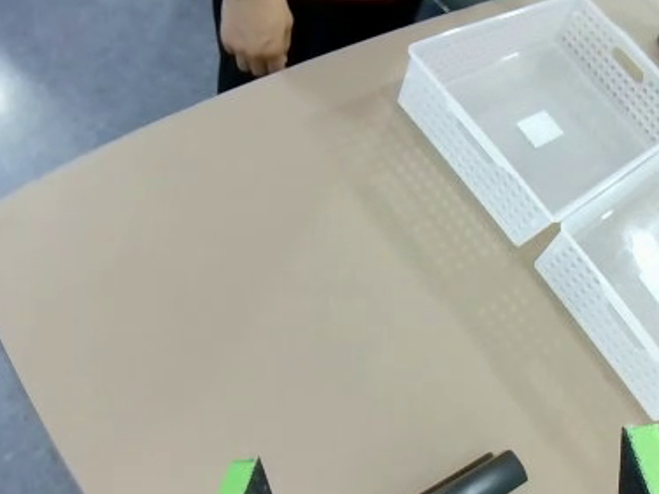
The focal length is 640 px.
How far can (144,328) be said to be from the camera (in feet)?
1.563

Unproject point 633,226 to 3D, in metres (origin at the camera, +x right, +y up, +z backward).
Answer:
(0.327, 0.025, -0.633)

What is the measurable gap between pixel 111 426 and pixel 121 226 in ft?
0.539

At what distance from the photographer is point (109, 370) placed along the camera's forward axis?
0.456 m

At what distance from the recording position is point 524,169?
631 millimetres

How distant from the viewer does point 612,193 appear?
57.9cm

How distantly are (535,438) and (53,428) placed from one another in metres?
0.388

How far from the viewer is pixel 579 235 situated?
0.607 m

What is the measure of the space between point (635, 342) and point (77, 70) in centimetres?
164.6

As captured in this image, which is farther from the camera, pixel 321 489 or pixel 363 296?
pixel 363 296

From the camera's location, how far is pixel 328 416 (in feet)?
1.563

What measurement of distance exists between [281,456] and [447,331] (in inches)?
7.00

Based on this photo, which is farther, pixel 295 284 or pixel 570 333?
pixel 570 333

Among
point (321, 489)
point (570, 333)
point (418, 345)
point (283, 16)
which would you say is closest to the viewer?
point (321, 489)

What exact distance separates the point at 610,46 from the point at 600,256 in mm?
270

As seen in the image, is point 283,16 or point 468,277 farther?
point 283,16

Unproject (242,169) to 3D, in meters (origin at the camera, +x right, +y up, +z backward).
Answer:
(-0.078, 0.069, -0.560)

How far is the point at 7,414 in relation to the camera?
1239 millimetres

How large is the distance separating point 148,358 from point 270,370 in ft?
0.313

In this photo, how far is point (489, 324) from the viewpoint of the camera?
0.541 metres

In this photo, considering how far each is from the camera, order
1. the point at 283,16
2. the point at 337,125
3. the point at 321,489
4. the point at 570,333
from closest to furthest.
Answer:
the point at 321,489 → the point at 570,333 → the point at 337,125 → the point at 283,16

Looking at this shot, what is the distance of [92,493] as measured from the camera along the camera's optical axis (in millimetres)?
412

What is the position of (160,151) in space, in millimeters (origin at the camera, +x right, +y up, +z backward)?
(-151, 85, -550)
